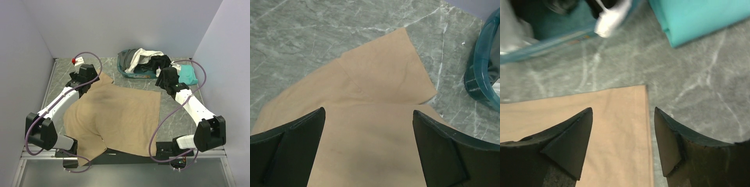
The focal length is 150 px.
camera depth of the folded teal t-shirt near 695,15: 0.246m.
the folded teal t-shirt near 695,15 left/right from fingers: Right by 0.113m.
